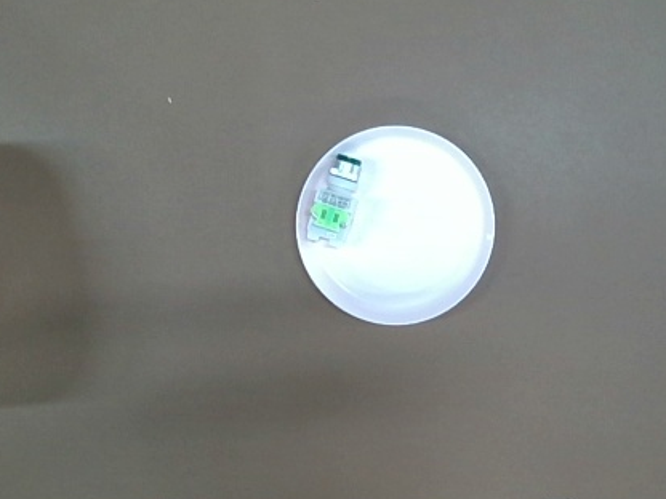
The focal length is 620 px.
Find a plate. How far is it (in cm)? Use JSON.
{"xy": [415, 253], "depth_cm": 59.3}
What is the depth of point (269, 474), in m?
0.63
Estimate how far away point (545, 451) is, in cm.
61.7
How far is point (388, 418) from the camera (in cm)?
61.6
